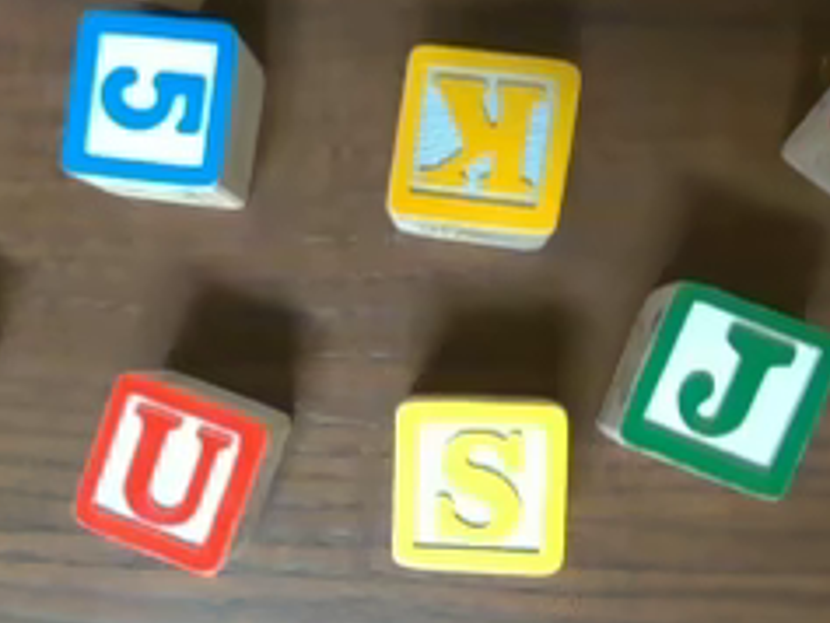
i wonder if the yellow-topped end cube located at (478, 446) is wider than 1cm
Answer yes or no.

yes

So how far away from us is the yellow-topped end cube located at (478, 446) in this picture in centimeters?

The depth is 20.0cm.

